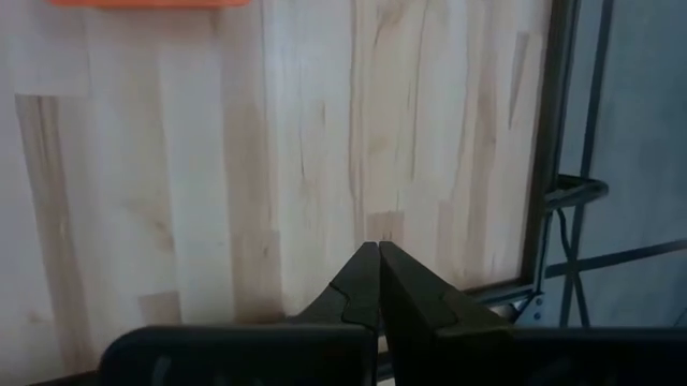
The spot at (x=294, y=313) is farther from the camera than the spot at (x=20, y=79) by 0.110 m.
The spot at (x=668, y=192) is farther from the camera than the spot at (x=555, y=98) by 1.616 m.
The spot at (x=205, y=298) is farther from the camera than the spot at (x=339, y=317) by 0.243 m.
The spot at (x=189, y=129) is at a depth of 0.273 m.
